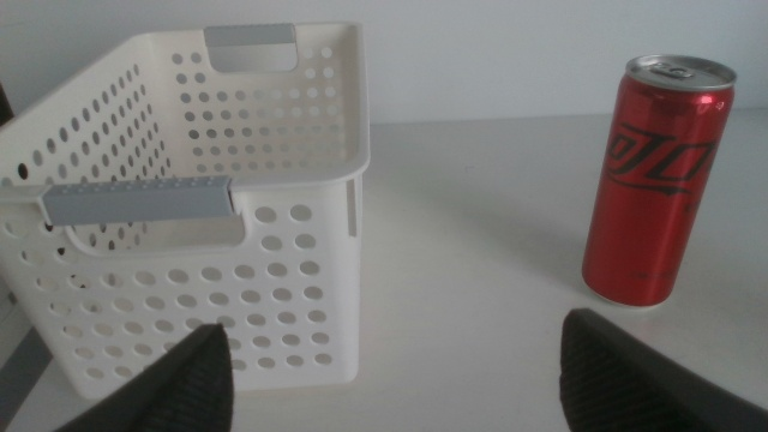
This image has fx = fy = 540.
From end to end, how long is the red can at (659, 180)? 149 mm
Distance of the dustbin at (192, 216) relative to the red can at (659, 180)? 234 mm
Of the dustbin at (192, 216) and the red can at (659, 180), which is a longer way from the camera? the red can
